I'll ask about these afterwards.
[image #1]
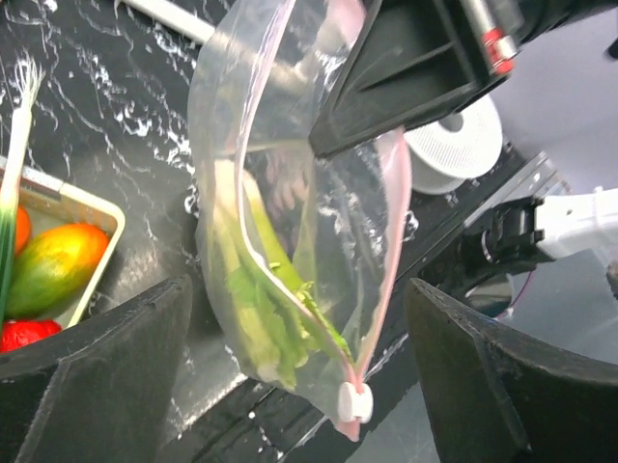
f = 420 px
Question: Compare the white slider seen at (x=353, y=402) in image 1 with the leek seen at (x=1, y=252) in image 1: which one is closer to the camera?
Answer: white slider

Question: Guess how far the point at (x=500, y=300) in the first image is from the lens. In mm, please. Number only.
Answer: 636

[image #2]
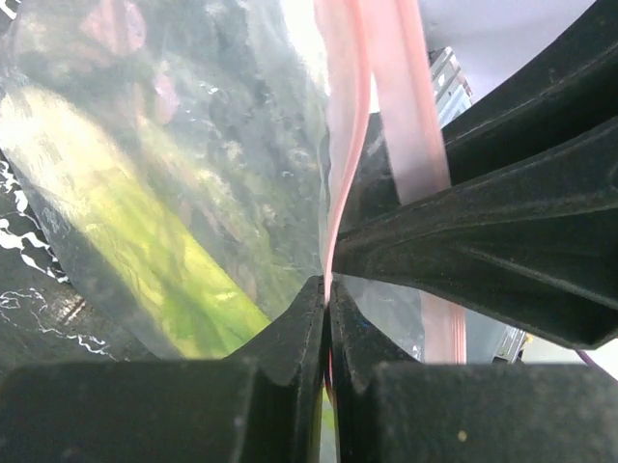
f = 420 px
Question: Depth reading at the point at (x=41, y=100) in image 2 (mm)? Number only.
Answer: 318

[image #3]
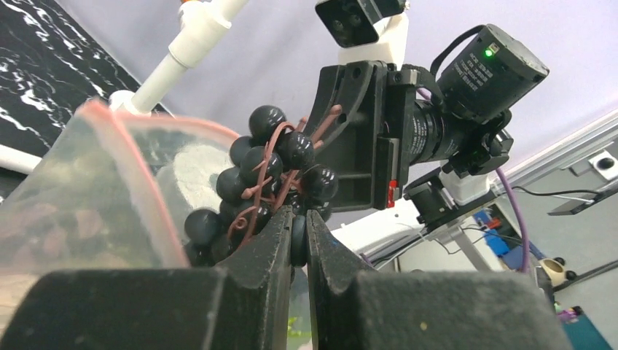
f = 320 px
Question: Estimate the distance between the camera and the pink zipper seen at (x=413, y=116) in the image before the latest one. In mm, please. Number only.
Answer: 103

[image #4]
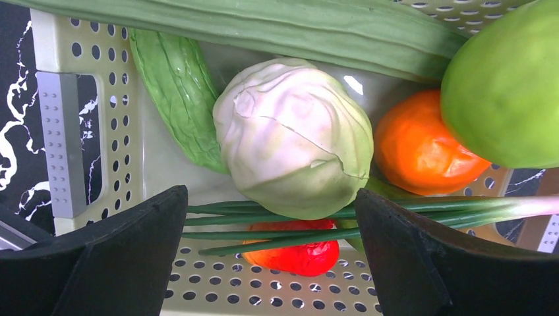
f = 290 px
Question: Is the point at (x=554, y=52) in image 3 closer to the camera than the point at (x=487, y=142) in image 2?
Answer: No

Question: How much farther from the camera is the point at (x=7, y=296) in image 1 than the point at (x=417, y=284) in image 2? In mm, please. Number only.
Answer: 229

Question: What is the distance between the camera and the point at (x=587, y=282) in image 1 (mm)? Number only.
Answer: 735

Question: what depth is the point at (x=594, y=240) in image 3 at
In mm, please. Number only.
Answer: 2411

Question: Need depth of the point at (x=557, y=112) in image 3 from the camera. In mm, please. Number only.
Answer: 654

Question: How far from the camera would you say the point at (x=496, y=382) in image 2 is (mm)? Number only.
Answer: 32

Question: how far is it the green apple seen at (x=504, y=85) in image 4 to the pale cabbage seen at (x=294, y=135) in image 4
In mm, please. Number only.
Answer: 94

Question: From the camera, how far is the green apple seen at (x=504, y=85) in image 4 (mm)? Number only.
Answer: 123

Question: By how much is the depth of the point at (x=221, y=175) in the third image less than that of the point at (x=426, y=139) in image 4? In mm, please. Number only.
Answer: 43

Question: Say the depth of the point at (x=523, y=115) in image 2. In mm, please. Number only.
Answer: 102

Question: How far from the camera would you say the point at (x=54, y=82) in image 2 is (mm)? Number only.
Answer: 316

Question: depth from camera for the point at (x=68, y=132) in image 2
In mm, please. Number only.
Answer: 319

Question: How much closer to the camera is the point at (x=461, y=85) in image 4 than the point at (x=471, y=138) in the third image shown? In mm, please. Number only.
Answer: 152

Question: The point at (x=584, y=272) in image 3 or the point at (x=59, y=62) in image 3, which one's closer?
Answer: point at (x=59, y=62) in image 3

